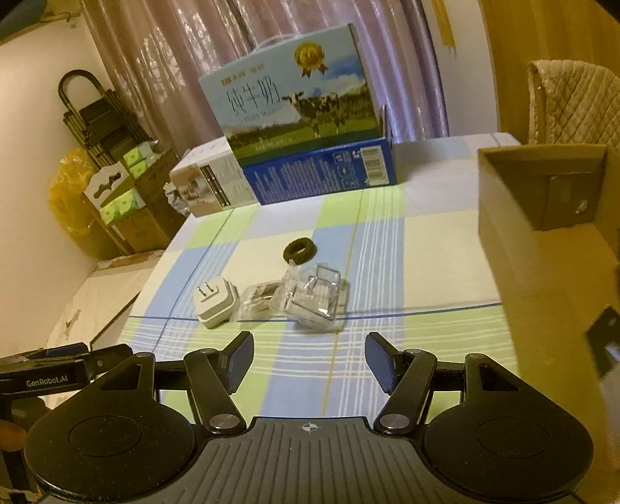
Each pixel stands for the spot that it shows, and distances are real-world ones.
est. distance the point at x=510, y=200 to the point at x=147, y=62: 1.952 m.
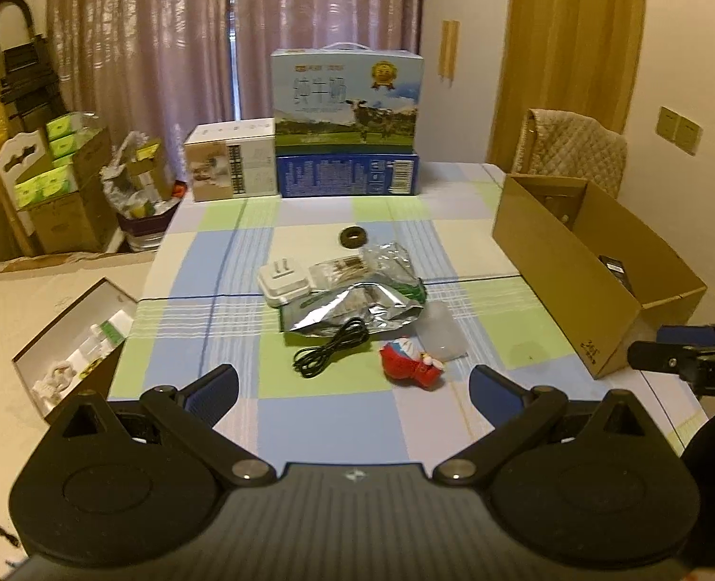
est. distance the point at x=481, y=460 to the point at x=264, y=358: 0.373 m.
